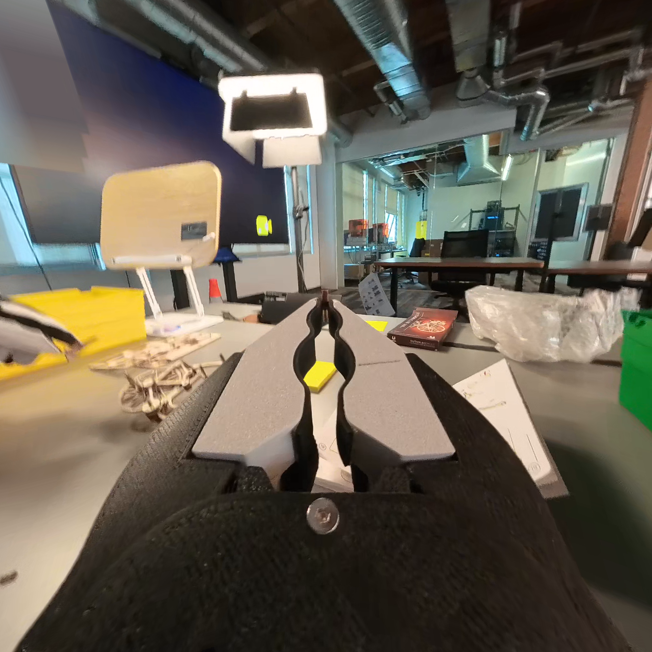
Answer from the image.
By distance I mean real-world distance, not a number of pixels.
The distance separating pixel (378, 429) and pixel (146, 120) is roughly 2.00 m.
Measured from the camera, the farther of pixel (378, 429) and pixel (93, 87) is pixel (93, 87).
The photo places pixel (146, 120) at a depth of 1.44 m.
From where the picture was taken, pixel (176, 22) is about 2.27 m away.
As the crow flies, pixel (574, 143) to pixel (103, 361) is 6.46 m.
